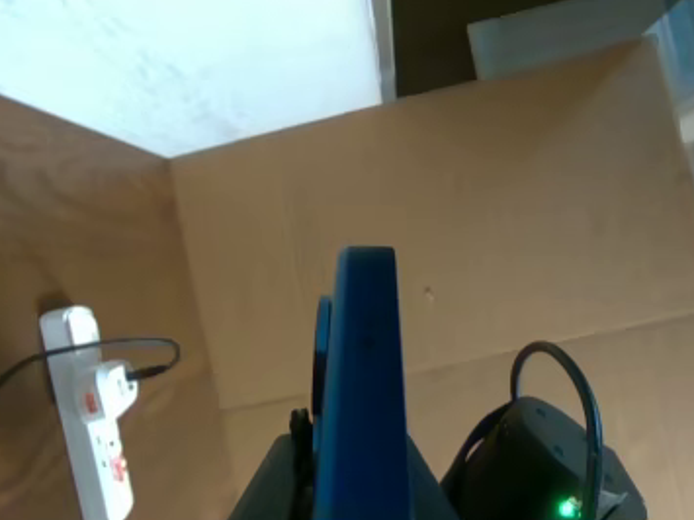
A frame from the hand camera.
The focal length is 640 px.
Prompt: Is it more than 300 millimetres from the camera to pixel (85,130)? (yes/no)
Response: yes

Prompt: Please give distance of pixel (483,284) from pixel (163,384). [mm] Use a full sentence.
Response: The 3D distance between pixel (483,284) and pixel (163,384) comes to 471 millimetres.

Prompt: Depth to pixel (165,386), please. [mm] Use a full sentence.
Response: The distance from the camera to pixel (165,386) is 826 millimetres.

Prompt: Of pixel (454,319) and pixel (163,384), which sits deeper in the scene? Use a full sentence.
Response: Between pixel (454,319) and pixel (163,384), the more distant from the lens is pixel (454,319).

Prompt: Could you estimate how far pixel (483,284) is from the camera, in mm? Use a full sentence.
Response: From where the picture was taken, pixel (483,284) is about 941 millimetres away.

